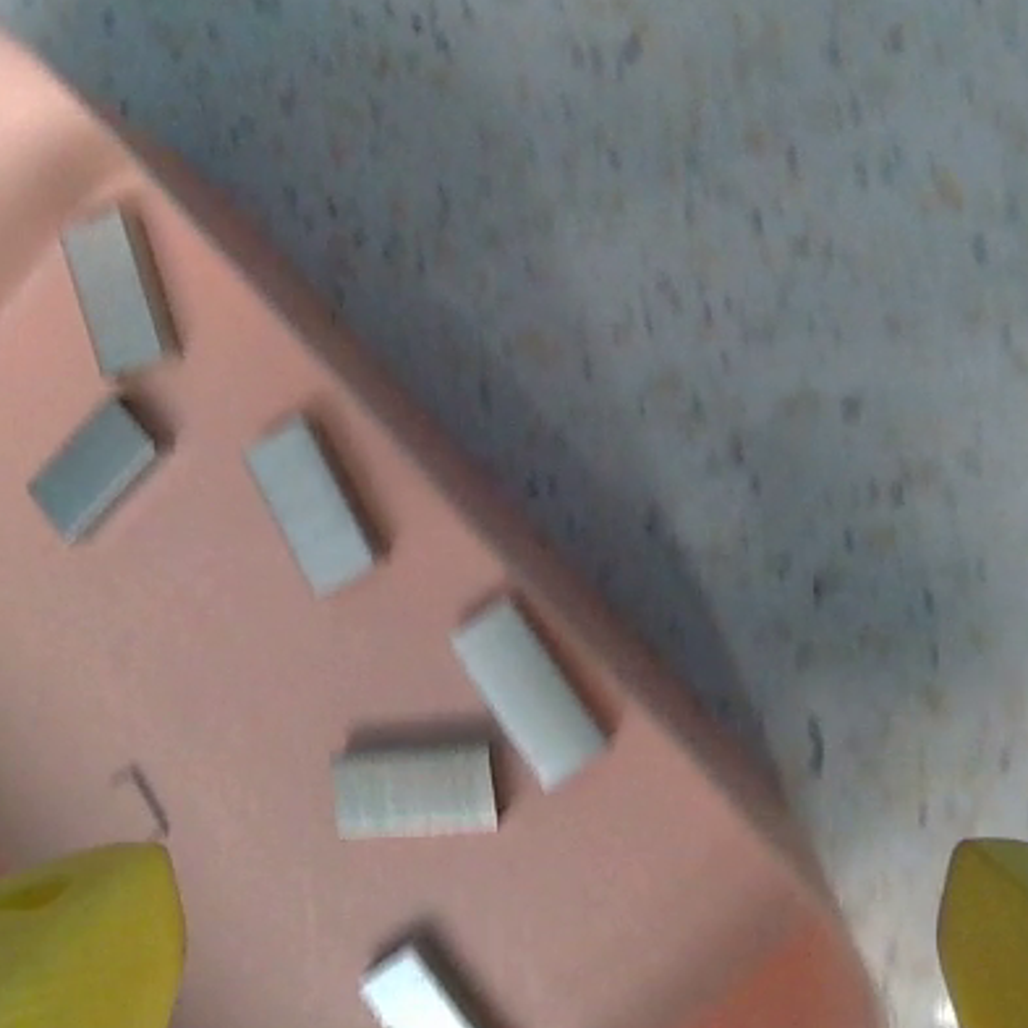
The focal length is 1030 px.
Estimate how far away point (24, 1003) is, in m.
0.067
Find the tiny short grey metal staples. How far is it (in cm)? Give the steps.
Location: (411, 788)
Edge pixels: (411, 743), (419, 836)
Size in pixels = sqrt((419 - 411)^2 + (836 - 743)^2) = 93 px
Actual size ≈ 1.5 cm
Depth = focal length * actual size / size in pixels = 1030 * 1.5 / 93 = 16.6 cm
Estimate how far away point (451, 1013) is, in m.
0.160
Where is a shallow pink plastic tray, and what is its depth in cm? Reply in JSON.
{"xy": [17, 660], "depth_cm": 18.3}
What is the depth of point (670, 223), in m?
0.150
